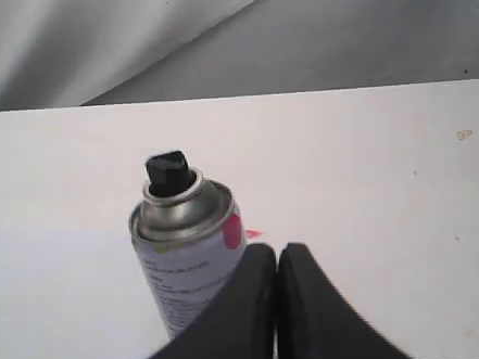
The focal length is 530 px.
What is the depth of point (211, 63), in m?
1.018
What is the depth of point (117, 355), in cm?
38.2
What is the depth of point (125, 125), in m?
0.712
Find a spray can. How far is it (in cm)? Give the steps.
Location: (186, 248)
Edge pixels: (138, 256), (240, 215)
Size in the image = sqrt((240 - 138)^2 + (256 - 215)^2) = 110 px
Real size ≈ 5.8 cm
Depth = focal length * real size / size in the image = 530 * 5.8 / 110 = 27.9 cm
